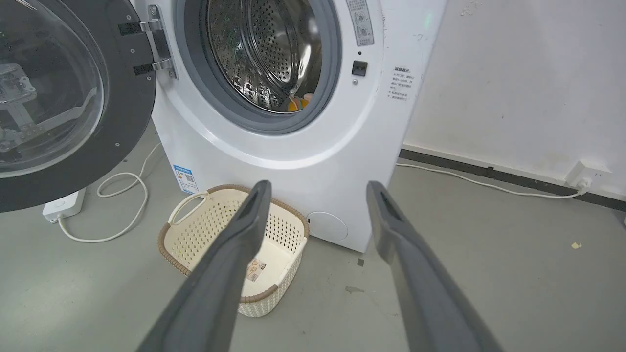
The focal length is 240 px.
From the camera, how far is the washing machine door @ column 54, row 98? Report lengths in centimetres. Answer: Approximately 34.4 cm.
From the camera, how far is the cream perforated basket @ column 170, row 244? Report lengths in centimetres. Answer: Approximately 52.8 cm.
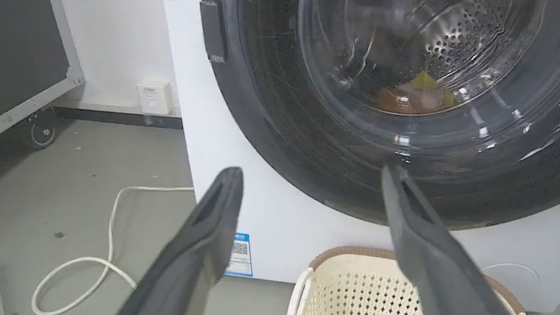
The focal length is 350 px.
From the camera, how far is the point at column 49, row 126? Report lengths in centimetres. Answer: Approximately 112.4 cm.
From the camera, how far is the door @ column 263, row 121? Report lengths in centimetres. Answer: Approximately 42.1 cm.
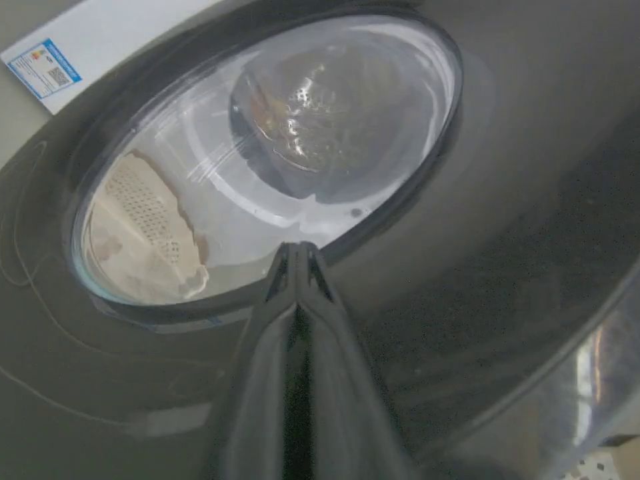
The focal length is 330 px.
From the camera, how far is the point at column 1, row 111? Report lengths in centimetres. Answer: Approximately 45.6 cm.
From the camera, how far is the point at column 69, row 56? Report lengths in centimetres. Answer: Approximately 46.4 cm.
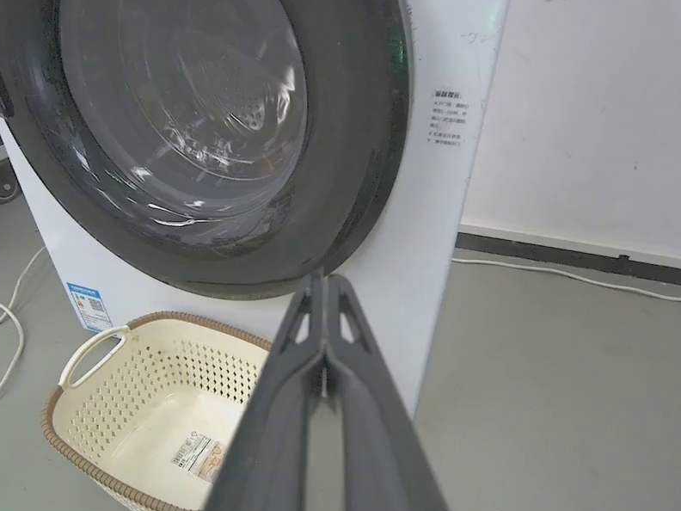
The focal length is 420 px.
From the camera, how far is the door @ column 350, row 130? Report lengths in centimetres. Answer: Approximately 37.0 cm.
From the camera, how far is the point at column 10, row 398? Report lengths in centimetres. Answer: Approximately 65.3 cm.
